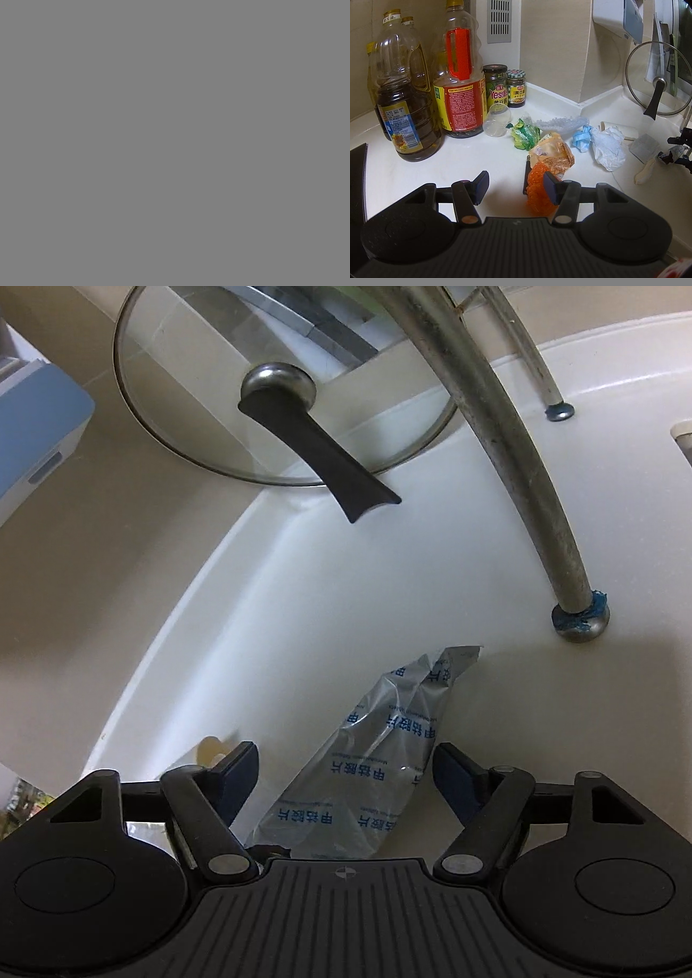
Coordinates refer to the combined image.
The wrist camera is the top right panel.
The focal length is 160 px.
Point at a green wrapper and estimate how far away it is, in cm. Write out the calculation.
Pixel: (525, 134)
Opposite edges: (515, 147), (533, 124)
Size in the image = sqrt((533 - 515)^2 + (147 - 124)^2) = 29 px
Actual size: about 5.7 cm
Depth = focal length * actual size / size in the image = 160 * 5.7 / 29 = 31.4 cm
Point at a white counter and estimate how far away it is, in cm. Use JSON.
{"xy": [414, 175], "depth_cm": 24.6}
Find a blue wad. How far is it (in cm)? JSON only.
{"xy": [581, 139], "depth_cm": 28.3}
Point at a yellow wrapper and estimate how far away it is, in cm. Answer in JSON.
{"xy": [553, 154], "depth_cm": 23.9}
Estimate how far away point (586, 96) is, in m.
0.377
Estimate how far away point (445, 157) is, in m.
0.289
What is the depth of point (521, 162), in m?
0.288
